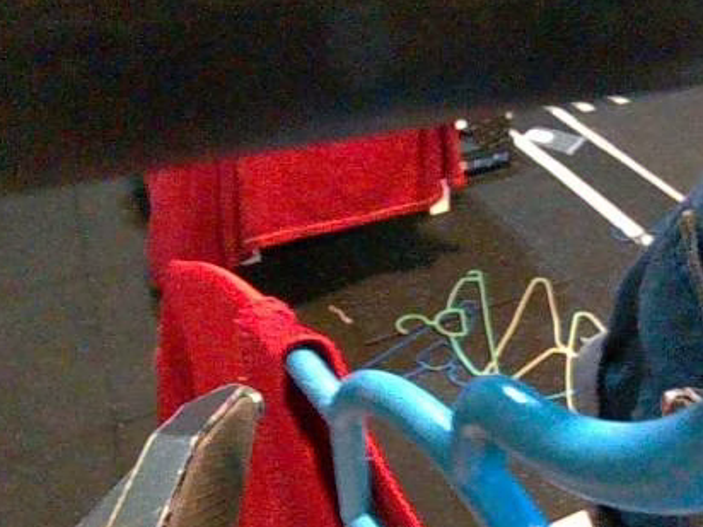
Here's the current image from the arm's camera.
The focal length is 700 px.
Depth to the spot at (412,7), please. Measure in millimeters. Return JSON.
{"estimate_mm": 63}
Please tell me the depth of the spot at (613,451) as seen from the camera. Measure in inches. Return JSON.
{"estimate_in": 2.9}
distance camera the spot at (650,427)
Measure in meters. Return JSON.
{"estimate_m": 0.072}
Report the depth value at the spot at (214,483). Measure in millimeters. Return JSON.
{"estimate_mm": 85}
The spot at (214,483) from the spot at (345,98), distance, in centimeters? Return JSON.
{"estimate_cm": 4.9}
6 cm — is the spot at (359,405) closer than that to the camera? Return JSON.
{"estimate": false}
